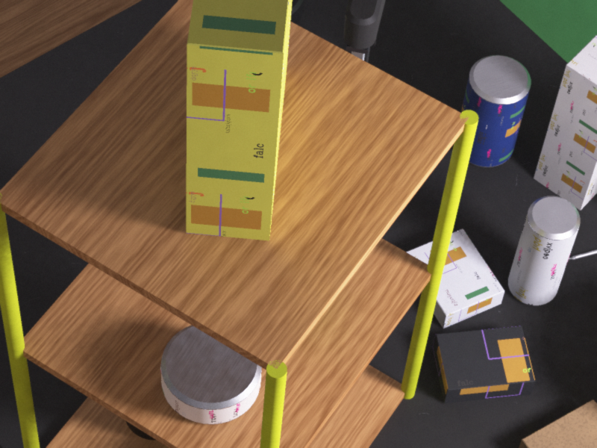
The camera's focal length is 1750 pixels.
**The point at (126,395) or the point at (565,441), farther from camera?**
the point at (565,441)

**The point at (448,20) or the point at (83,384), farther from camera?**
the point at (448,20)

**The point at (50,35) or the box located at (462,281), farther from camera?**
the point at (50,35)

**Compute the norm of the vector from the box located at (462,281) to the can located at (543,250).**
0.11 metres

